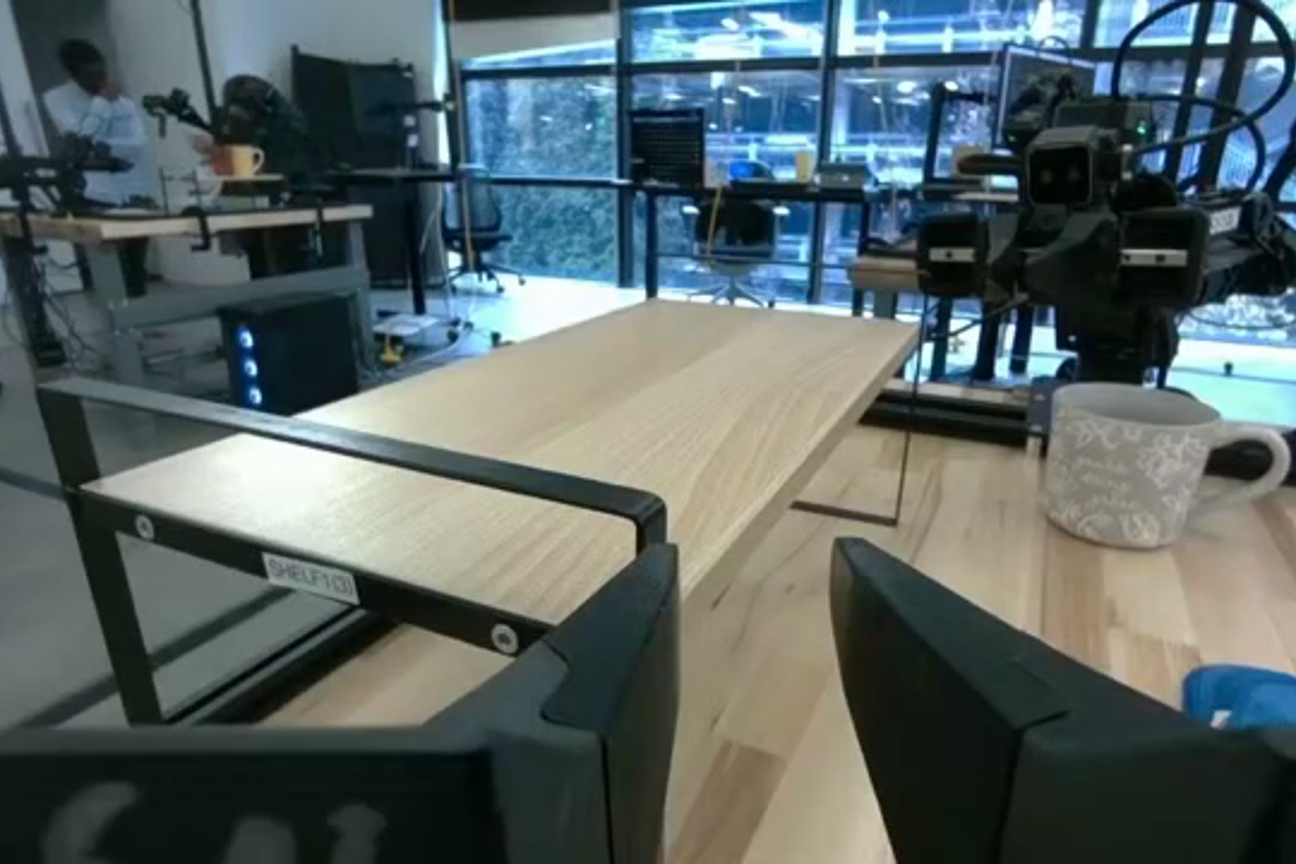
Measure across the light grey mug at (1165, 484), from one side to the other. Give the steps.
Physical size ≈ 10.7 cm
Edge pixels: (1159, 546), (1176, 394)
Size in the image = sqrt((1176 - 1159)^2 + (546 - 394)^2) = 153 px
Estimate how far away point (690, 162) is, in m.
3.54
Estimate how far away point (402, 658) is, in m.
0.41
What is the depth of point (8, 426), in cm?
318.9
